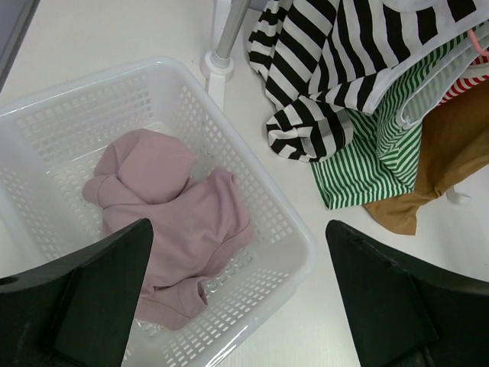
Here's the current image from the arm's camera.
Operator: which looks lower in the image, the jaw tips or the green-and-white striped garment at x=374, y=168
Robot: the jaw tips
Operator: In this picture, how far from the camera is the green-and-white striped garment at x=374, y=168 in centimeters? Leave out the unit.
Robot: 51.8
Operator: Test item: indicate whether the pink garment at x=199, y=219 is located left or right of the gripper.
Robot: left
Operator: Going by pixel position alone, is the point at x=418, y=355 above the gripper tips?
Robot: no
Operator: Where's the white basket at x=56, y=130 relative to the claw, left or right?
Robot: left
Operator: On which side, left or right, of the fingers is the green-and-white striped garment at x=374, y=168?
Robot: right
